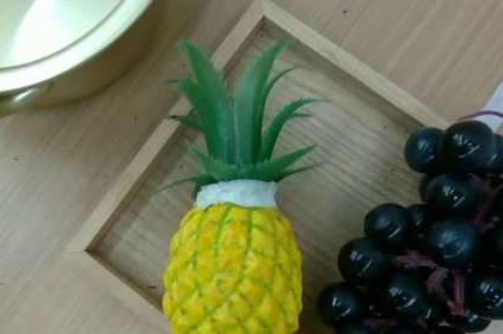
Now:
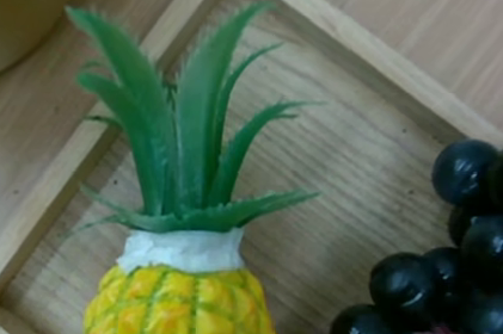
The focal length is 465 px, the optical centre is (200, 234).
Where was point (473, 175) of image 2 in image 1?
[430, 150]
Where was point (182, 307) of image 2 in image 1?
[242, 226]
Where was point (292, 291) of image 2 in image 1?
[309, 242]
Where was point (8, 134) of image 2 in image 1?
[101, 135]
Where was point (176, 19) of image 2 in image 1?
[226, 52]
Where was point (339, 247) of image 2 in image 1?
[343, 209]
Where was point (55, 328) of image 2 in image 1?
[136, 272]
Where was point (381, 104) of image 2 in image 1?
[369, 109]
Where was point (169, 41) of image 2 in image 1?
[221, 67]
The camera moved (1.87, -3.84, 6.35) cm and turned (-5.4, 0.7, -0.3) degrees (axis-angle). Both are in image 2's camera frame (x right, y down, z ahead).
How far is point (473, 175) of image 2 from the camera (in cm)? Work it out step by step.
In image 1: (430, 150)
Lens distortion: small
Corrected for the turn = (430, 150) rotated by (5.4, -0.7, 0.3) degrees = (428, 106)
Disparity in y = 106 - 175 = -69 px
Pixels from centre = 106 - 234 = -128 px
Depth = (focal length · move down - pixels from centre · move ahead) / disparity = (465 · (-3.84) - (-128) · 6.35) / (-69) = (-1785.6 - (-812.8)) / (-69) = -972.8 / (-69) = 14.1 cm
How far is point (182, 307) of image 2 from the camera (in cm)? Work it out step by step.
In image 1: (242, 226)
Lens distortion: small
Corrected for the turn = (242, 226) rotated by (5.4, -0.7, 0.3) degrees = (237, 182)
Disparity in y = 182 - 307 = -125 px
Pixels from centre = 182 - 234 = -52 px
Depth = (focal length · move down - pixels from centre · move ahead) / disparity = (465 · (-3.84) - (-52) · 6.35) / (-125) = (-1785.6 - (-330.2)) / (-125) = -1455.4 / (-125) = 11.6 cm
